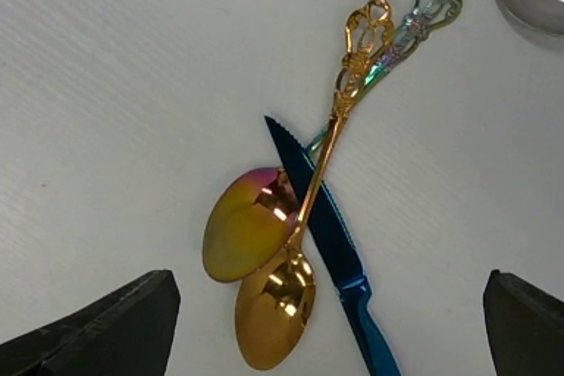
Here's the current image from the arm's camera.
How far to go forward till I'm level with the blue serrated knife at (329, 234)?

In the pointing direction, the distance still to close between the jaws and the blue serrated knife at (329, 234) is 11.8 cm.

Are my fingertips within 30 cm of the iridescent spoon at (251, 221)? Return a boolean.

True

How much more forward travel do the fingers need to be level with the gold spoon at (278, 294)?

Counting only the direction the gripper points, the gold spoon at (278, 294) is ahead of the jaw tips by 8.4 cm.

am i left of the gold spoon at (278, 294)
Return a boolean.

False

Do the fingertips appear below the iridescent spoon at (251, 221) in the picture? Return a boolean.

True.

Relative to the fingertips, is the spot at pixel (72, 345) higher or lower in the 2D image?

In the 2D image, the spot at pixel (72, 345) appears lower than the fingertips.

